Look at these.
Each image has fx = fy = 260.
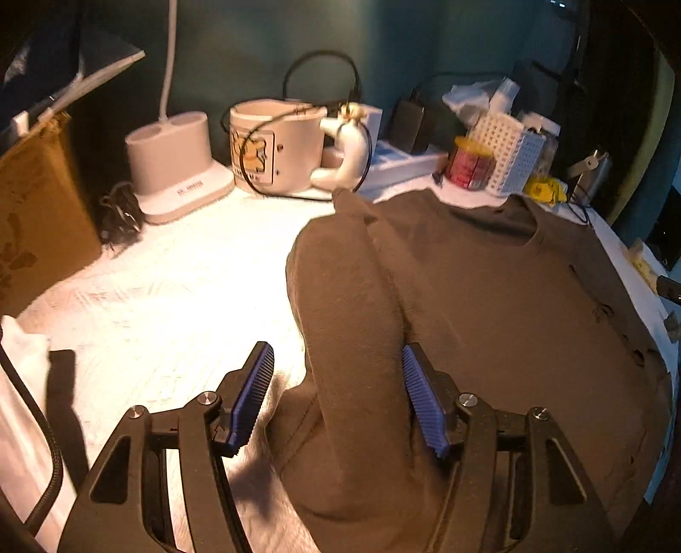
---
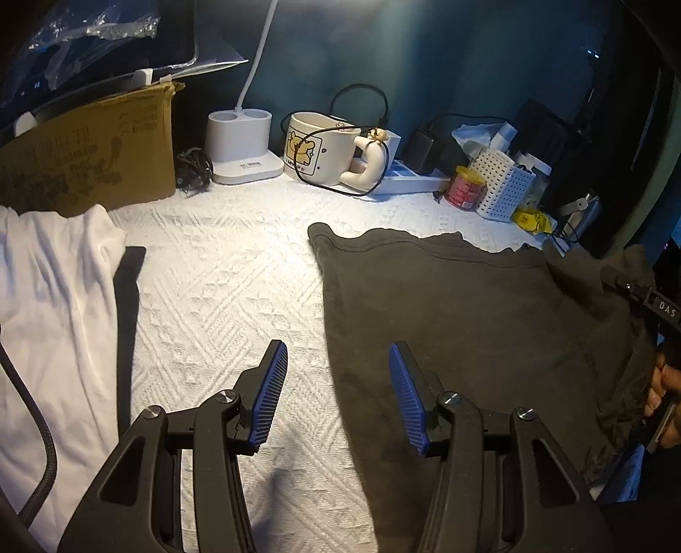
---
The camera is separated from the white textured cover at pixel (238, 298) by 186 mm.
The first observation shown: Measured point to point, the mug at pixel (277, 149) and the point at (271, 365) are 183 mm apart.
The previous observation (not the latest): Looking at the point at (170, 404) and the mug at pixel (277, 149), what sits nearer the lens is the point at (170, 404).
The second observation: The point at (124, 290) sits 151 mm from the camera.
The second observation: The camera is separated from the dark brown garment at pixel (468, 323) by 218 mm.
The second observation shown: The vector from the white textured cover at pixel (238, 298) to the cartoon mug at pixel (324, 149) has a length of 216 mm.
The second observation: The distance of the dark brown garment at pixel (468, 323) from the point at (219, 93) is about 401 mm.
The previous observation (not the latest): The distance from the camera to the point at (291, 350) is 143 mm.
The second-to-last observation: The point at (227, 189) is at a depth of 232 mm.
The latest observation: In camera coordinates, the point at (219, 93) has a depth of 254 mm.
